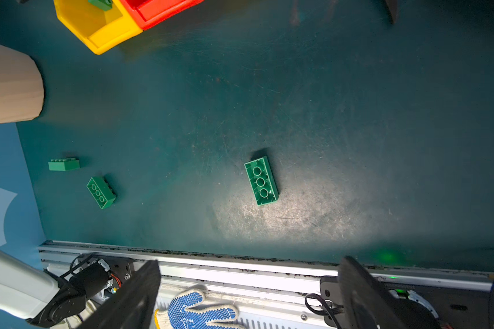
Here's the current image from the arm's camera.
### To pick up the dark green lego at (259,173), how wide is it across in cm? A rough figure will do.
Approximately 3 centimeters.

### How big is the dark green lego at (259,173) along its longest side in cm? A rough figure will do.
Approximately 6 centimeters.

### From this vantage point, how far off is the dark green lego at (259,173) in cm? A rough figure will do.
Approximately 29 centimeters.

